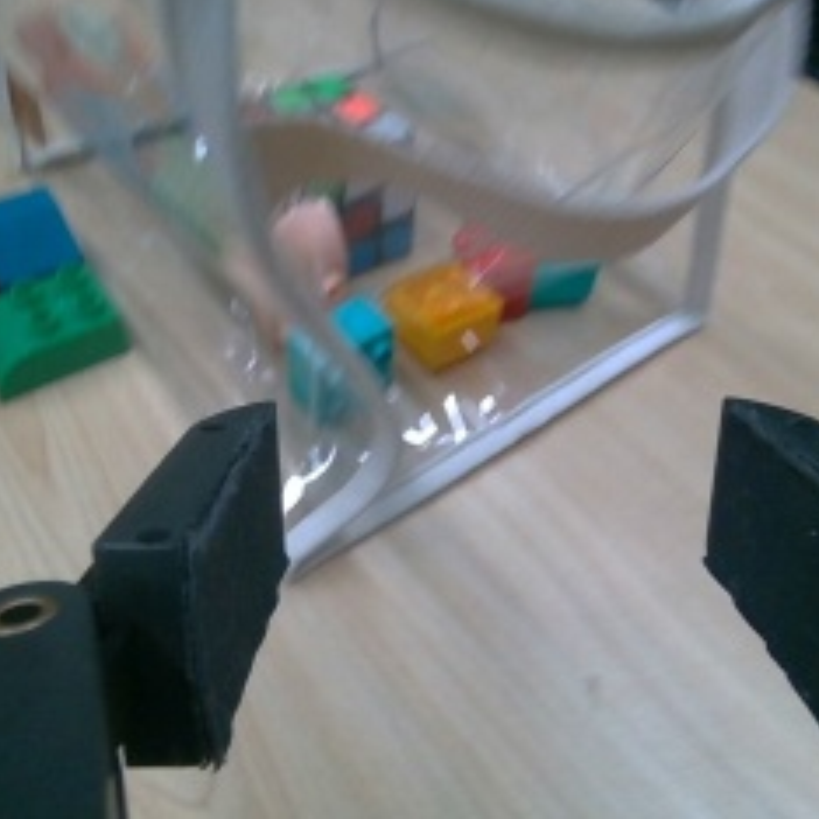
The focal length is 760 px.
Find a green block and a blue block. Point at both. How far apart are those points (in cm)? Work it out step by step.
Green block: at (50, 327), depth ≈ 25.8 cm
Blue block: at (22, 239), depth ≈ 28.0 cm
Gap in the image plane ≈ 4.1 cm
Depth gap = 28.0 − 25.8 = 2.2 cm
Straight-line distance = √(gap in the image plane² + depth gap²) = √(4.1² + 2.2²) = 4.7 cm
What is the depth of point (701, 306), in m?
0.312
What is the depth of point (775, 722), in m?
0.218
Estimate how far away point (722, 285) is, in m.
0.339
